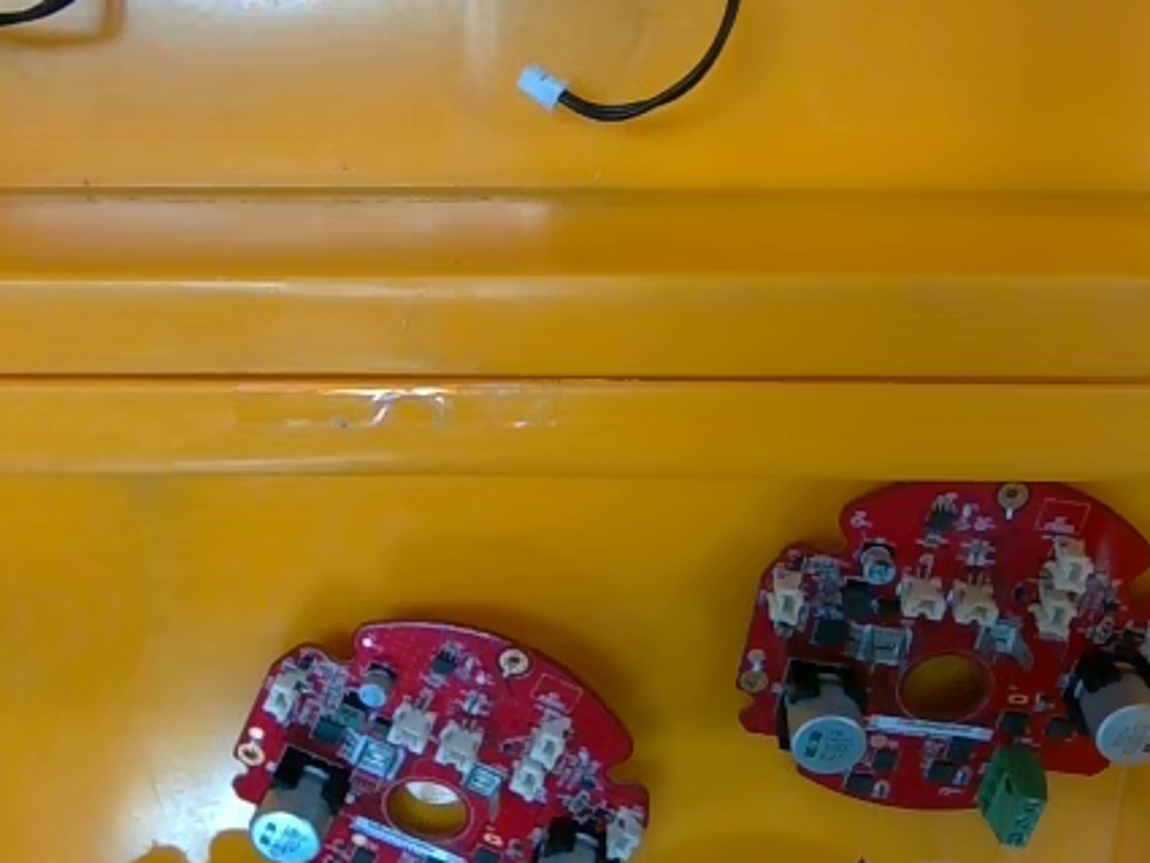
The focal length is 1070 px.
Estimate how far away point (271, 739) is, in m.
0.24
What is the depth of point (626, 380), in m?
0.15
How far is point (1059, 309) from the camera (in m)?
0.15
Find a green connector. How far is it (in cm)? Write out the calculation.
Location: (1013, 791)
Opposite edges: (1013, 748), (1013, 845)
Span in pixels = 845 - 748 = 97 px
Physical span ≈ 2.1 cm
Depth = focal length × physical span / span in pixels = 1070 × 2.1 / 97 = 23.2 cm
